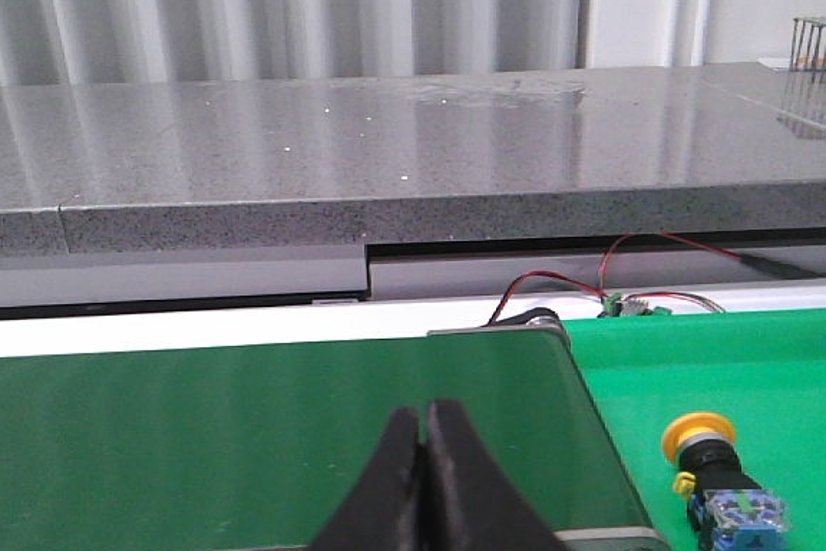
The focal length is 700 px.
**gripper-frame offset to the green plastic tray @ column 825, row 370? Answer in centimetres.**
Right: 21.6 centimetres, then down: 11.4 centimetres, then forward: 23.5 centimetres.

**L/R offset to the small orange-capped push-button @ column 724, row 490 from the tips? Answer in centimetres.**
Right: 11.1 centimetres.

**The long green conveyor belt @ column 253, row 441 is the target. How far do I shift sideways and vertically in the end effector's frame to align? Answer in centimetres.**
Left: 6.3 centimetres, then down: 7.8 centimetres.

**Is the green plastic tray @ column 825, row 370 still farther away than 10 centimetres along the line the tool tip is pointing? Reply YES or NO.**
YES.

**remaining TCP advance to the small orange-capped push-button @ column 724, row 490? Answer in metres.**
~0.117 metres.

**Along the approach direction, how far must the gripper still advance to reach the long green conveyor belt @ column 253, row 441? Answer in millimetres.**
~119 millimetres.

